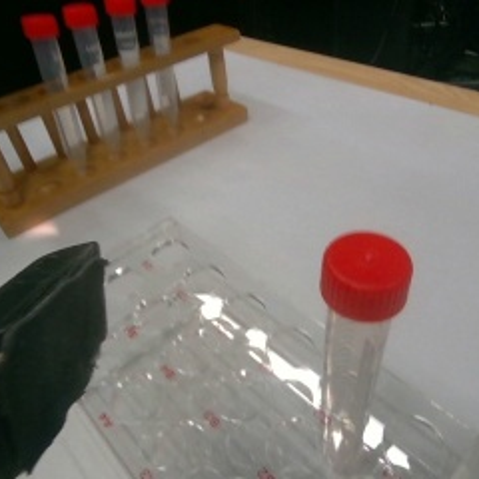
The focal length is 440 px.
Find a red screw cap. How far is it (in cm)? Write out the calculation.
Location: (366, 268)
Endpoints: (321, 269), (408, 283)
Size in pixels = √((408 - 321)² + (283 - 269)²) = 88 px
Actual size ≈ 2.0 cm
Depth = focal length × actual size / size in pixels = 440 × 2.0 / 88 = 10.0 cm
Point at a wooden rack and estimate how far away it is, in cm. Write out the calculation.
Location: (28, 194)
Endpoints: (89, 79), (126, 178)
Size in pixels = √((126 - 89)² + (178 - 79)²) = 106 px
Actual size ≈ 8.3 cm
Depth = focal length × actual size / size in pixels = 440 × 8.3 / 106 = 34.5 cm
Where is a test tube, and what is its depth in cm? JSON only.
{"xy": [40, 26], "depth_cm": 28.2}
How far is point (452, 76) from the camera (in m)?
1.88
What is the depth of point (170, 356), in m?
0.15
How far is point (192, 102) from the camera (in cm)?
43.8
